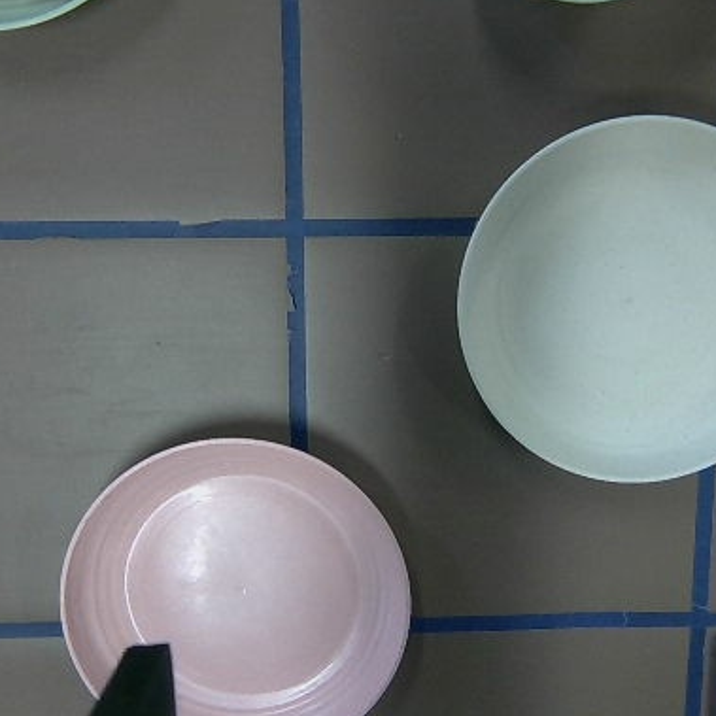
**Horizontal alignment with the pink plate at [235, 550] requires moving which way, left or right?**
left

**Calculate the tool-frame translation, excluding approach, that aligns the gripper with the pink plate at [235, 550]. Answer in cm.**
left 9.4cm, down 10.7cm

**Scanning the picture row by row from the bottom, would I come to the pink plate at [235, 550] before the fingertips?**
no

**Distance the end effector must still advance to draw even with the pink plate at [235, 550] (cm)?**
36.3cm

